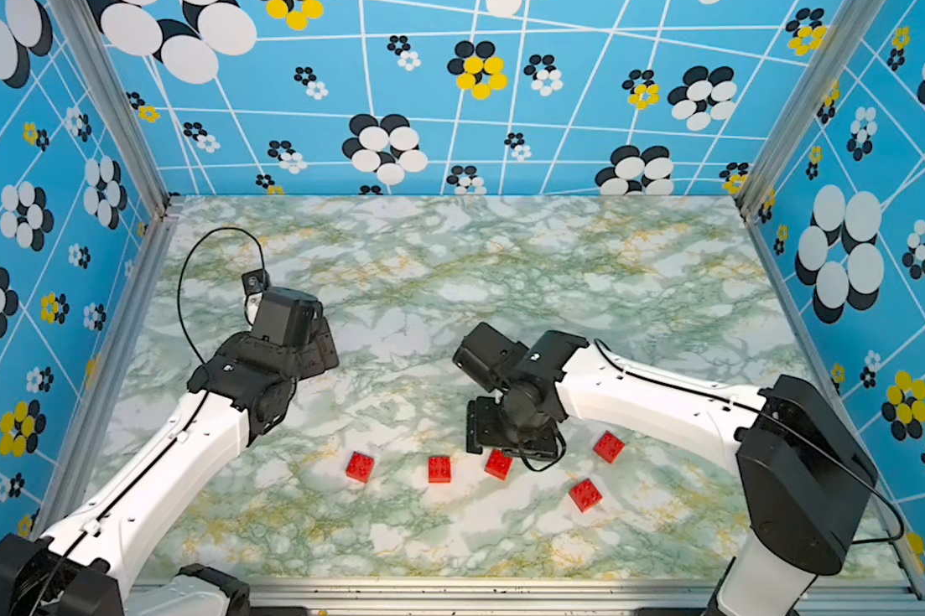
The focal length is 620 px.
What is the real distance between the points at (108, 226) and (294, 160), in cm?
35.3
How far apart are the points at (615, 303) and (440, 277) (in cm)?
30.9
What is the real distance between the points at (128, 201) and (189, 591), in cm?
76.7
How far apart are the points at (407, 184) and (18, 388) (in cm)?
74.0
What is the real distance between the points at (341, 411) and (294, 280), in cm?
27.4
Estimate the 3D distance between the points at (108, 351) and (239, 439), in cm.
63.1
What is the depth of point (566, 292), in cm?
108.9
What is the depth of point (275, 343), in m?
0.639
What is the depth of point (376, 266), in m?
1.128
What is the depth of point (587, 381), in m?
0.586
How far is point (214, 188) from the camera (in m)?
1.258
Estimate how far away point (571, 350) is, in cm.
62.7
